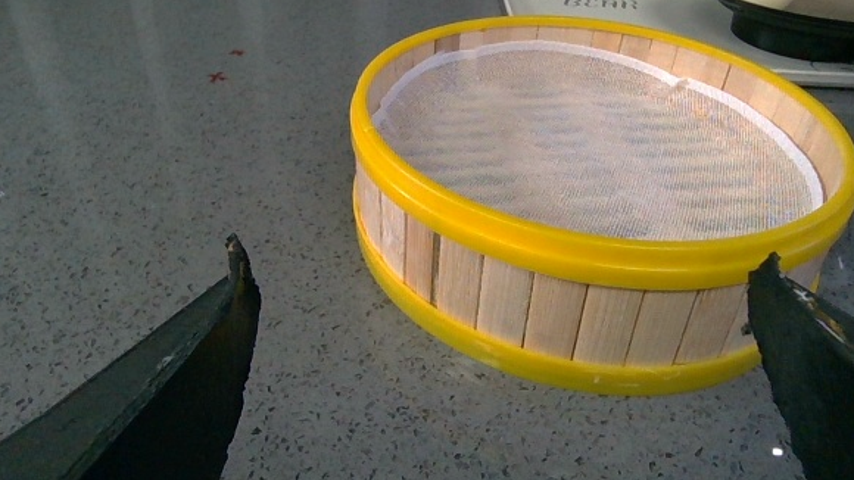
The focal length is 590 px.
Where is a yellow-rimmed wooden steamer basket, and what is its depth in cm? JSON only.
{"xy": [591, 311], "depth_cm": 18.9}
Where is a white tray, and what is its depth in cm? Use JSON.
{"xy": [663, 2], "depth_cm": 64.9}
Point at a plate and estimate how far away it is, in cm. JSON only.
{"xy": [844, 8], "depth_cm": 52.4}
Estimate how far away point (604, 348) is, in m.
0.197
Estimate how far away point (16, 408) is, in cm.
19.4
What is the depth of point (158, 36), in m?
0.492
